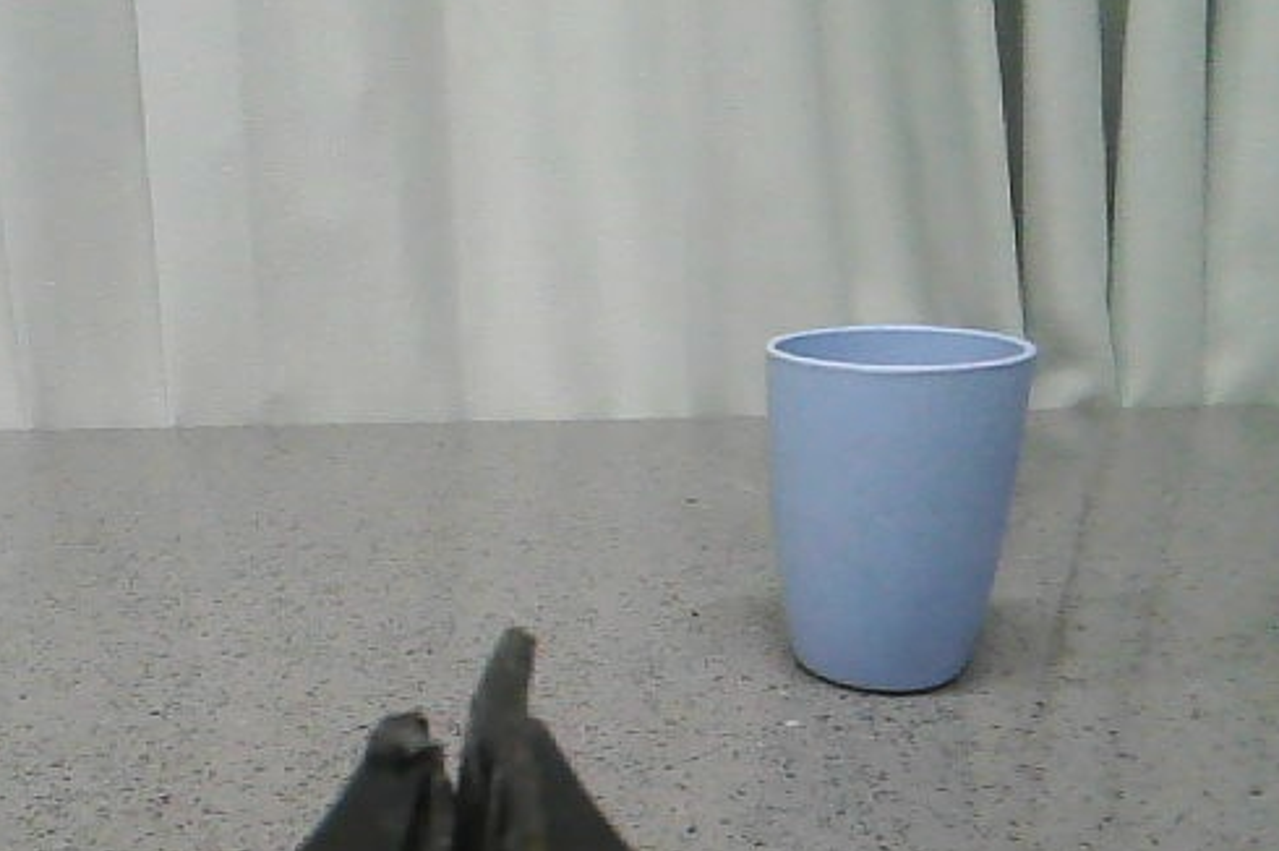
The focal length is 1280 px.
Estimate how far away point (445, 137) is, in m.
0.756
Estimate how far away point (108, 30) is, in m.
0.731
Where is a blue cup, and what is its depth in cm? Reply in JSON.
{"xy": [896, 502], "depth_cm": 37.4}
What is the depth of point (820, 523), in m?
0.391
